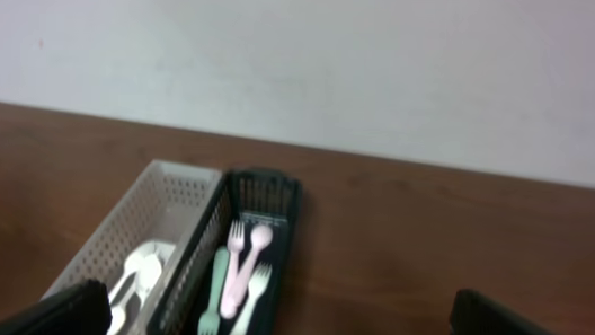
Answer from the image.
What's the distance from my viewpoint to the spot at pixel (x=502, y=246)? about 60.1 cm
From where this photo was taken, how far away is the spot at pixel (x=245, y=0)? about 62.5 cm
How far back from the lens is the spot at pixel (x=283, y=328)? about 47.2 cm
